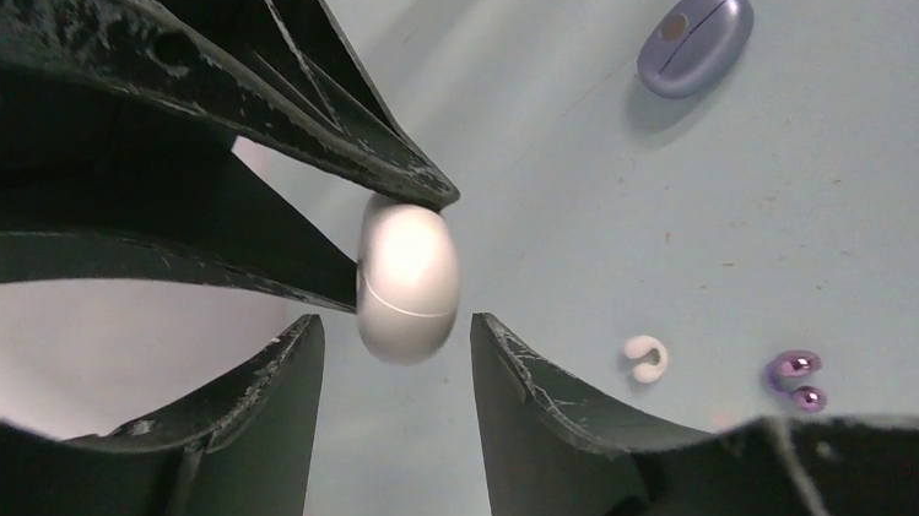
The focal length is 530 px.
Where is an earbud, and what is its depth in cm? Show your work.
Position in the image: (407, 280)
Edges: (405, 363), (411, 205)
Span in the image = √((411 - 405)² + (363 - 205)²) = 158 px
Actual span ≈ 4.0 cm
Distance from the camera = focal length · actual span / span in the image = 530 · 4.0 / 158 = 13.4 cm
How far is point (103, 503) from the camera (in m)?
0.047
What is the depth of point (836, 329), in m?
0.252
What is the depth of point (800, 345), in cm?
26.2
